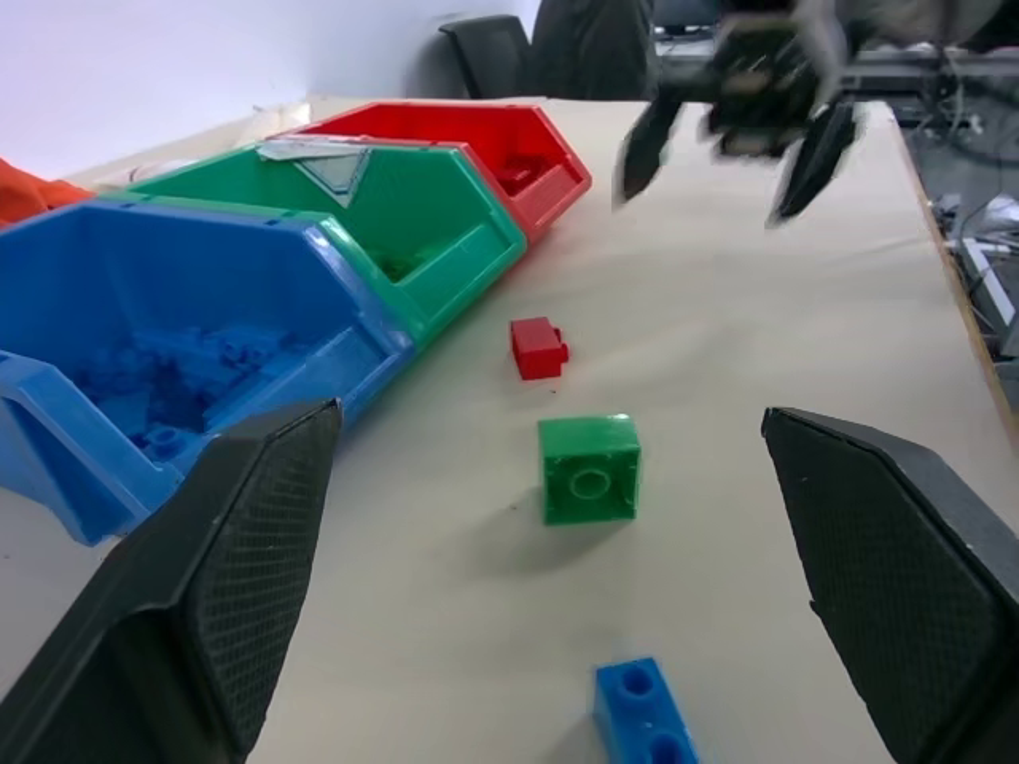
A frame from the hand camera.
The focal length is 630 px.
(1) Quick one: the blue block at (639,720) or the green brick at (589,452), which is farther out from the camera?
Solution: Of the two, the green brick at (589,452) and the blue block at (639,720), the farther is the green brick.
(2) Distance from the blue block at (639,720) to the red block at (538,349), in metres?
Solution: The 3D distance between the red block at (538,349) and the blue block at (639,720) comes to 0.174 m.
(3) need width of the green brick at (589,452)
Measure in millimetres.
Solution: In reality, the green brick at (589,452) is 31 mm wide.
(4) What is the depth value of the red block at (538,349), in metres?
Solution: Seen from the camera, the red block at (538,349) lies at a depth of 0.288 m.
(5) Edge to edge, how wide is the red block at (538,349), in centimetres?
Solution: The red block at (538,349) has a width of 2.4 cm.
